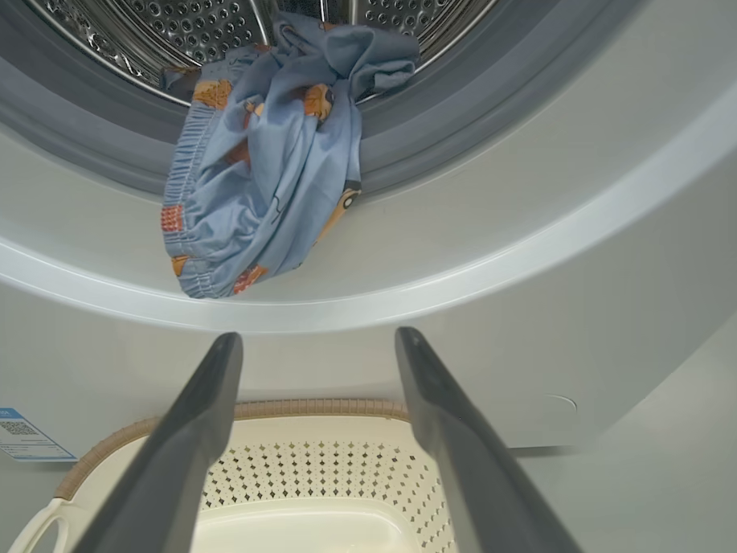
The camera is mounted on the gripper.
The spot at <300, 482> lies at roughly 342 mm from the camera.
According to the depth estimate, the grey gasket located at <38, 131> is 179 mm from the camera.
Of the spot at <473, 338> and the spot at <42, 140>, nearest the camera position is the spot at <42, 140>.
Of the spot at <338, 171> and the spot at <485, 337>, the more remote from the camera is the spot at <485, 337>.
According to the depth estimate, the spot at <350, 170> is 210 mm from the camera.
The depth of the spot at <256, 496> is 341 mm.
